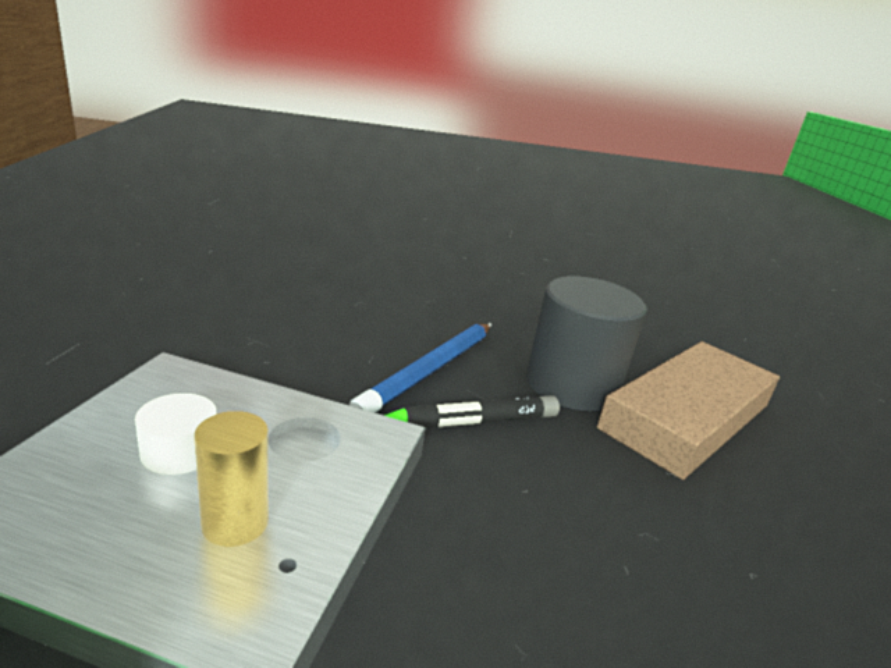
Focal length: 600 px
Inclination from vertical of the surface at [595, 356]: 0 deg
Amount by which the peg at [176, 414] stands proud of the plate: 1.6 centimeters
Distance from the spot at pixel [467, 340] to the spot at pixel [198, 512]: 18.0 centimeters
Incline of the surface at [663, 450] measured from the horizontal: 90 deg
